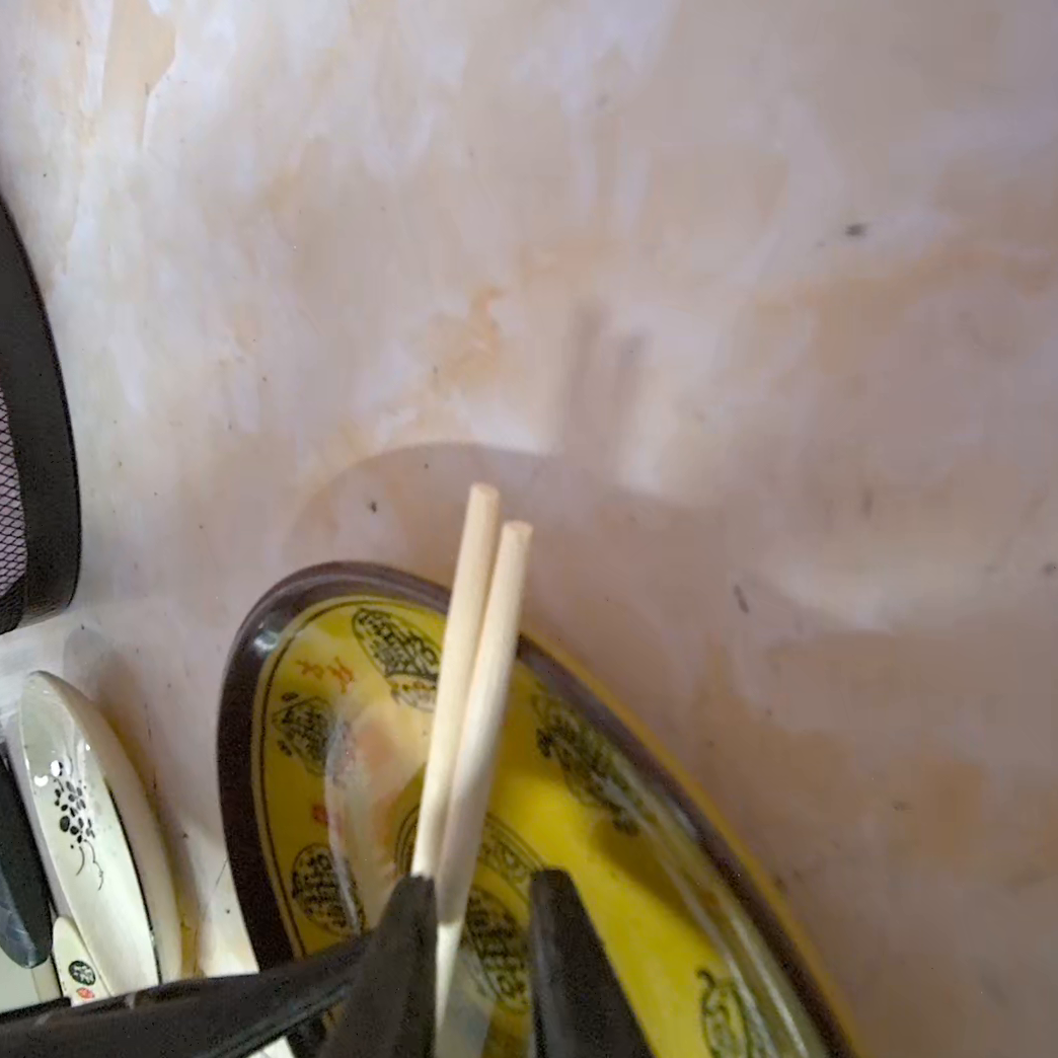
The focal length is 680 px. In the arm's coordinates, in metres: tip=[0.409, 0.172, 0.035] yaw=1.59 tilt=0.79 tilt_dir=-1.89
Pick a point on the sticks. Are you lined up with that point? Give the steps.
Sticks: pixel (468, 685)
Spot straight below the gripper: (564, 862)
Gap right in the image ≈ -0.008 m
Gap up in the image ≈ 0.031 m
Image right, in the arm's axes = (cos(yaw), sin(yaw)) = (cos(1.59), sin(1.59)) = (-0.019, 1.000)
Image up, in the arm's axes = (-sin(yaw), cos(yaw)) = (-1.000, -0.019)
Move = gap right · image right + gap up · image up = -0.008 · (-0.019, 1.000) + 0.031 · (-1.000, -0.019) = (-0.031, -0.009) m
Goal = tip + move = (0.409, 0.172) + (-0.031, -0.009) = (0.378, 0.163) m
Length of the move = √((-0.031)² + (-0.009)²) = 0.032 m
Lined up (within 0.02 m)? 0.032 ≥ 0.02, so no
